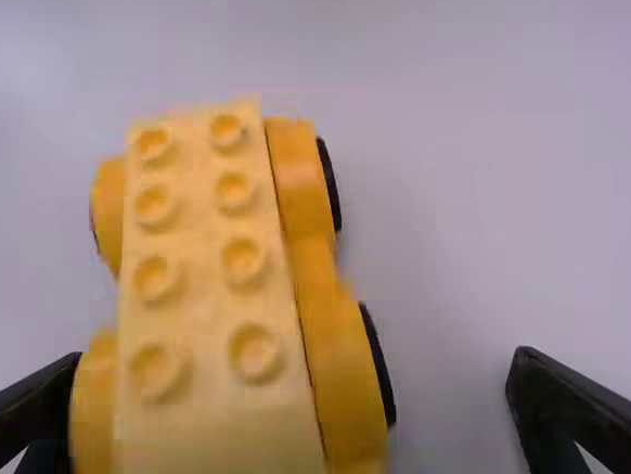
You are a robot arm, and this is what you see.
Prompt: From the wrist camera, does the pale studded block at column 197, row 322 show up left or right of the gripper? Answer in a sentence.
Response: Relative to my fingers, the pale studded block at column 197, row 322 is on my left.

